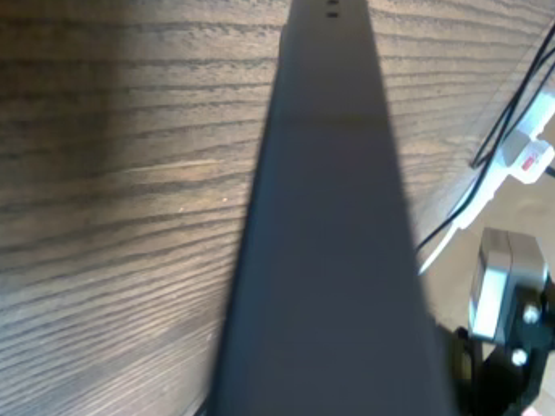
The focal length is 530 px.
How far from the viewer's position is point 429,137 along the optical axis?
0.311 metres

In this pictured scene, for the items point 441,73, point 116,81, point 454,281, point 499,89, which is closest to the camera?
point 116,81

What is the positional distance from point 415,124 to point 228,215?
0.468 ft

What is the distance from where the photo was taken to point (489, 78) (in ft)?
1.107

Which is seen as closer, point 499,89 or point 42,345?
point 42,345

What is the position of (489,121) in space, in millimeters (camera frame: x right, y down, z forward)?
(186, -76, 455)

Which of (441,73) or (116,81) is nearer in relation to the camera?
(116,81)

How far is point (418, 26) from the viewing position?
7.18 inches

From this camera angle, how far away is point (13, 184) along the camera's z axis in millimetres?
87

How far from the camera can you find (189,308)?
183 mm

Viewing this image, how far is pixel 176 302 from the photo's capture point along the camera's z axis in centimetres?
17.1

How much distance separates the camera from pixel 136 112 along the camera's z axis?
9.9cm

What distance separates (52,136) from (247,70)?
0.157 ft

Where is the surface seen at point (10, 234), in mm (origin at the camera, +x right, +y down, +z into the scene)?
(-47, 5, 93)

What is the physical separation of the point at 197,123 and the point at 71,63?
3.9 cm

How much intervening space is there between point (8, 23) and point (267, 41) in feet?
0.196

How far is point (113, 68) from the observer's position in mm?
88

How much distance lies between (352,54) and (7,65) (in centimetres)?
4.8

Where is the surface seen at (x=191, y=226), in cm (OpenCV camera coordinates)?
(-2.4, 0.5, 14.5)

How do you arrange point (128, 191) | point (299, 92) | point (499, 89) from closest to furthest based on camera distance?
point (299, 92)
point (128, 191)
point (499, 89)

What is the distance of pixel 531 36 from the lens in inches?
14.08

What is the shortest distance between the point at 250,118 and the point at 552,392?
3.555 ft

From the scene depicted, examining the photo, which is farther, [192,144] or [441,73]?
[441,73]
